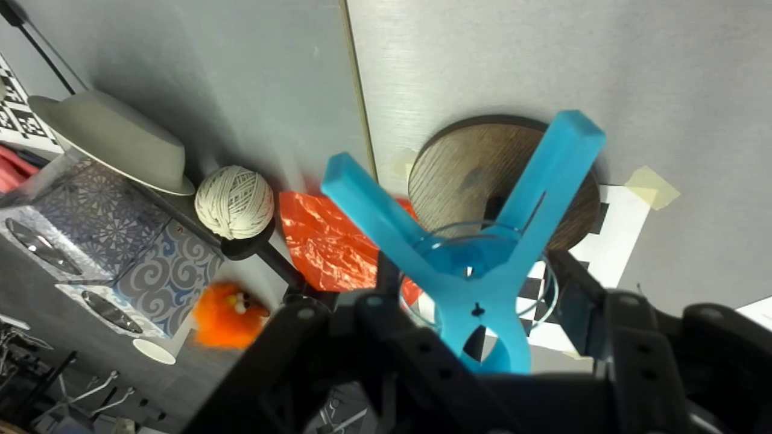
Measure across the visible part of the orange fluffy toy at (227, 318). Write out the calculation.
True size: about 9.7 cm
Edges: (212, 346), (243, 291)
Apparent size = sqrt((243 - 212)^2 + (346 - 291)^2) = 63 px
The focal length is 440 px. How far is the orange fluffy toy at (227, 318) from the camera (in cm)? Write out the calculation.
Depth = focal length * true size / apparent size = 440 * 9.7 / 63 = 67.7 cm
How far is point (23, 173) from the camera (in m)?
0.633
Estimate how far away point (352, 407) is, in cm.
273.6
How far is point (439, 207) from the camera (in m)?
0.416
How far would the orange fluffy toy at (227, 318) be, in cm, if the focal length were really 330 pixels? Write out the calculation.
Depth = focal length * true size / apparent size = 330 * 9.7 / 63 = 50.8 cm
